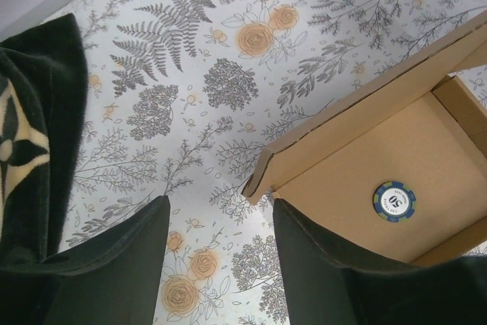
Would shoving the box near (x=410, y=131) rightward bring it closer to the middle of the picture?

no

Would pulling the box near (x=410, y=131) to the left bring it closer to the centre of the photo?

yes

